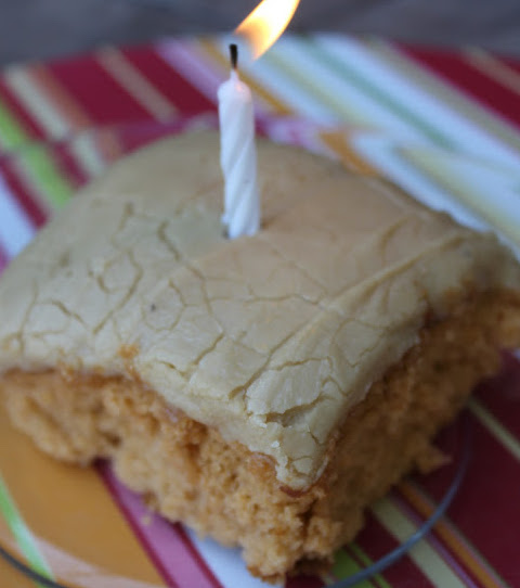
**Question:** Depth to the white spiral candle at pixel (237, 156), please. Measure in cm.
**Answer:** 24.2 cm

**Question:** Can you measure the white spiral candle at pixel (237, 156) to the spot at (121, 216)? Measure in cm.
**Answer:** 2.9 cm

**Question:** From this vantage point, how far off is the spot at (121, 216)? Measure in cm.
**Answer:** 25.6 cm

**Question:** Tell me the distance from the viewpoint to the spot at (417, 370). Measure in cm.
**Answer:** 24.5 cm

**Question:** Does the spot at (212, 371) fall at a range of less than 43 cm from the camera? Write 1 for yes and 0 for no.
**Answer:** 1

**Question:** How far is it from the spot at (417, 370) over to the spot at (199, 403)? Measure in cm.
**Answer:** 4.4 cm

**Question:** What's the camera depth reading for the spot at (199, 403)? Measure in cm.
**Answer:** 23.2 cm

